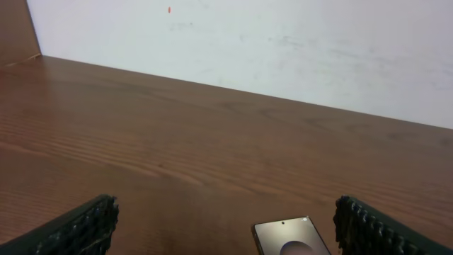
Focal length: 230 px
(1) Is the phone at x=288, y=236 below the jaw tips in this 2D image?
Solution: Yes
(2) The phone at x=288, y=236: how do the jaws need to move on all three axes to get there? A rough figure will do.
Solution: Right by 7 cm / down by 15 cm / forward by 11 cm
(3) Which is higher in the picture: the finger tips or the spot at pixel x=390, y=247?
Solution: The finger tips
